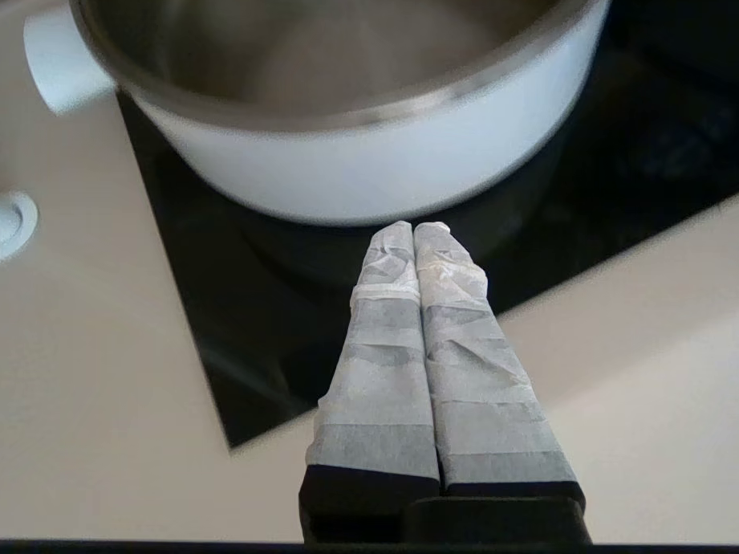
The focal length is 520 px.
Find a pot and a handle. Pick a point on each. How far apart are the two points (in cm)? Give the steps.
Pot: pixel (377, 113), depth ≈ 23.8 cm
Handle: pixel (74, 81), depth ≈ 30.1 cm
Gap in the image plane ≈ 17.8 cm
Depth gap = 30.1 − 23.8 = 6.3 cm
Straight-line distance = √(gap in the image plane² + depth gap²) = √(17.8² + 6.3²) = 18.9 cm
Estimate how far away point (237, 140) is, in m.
0.259
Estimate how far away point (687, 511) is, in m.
0.262
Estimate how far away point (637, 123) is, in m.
0.350
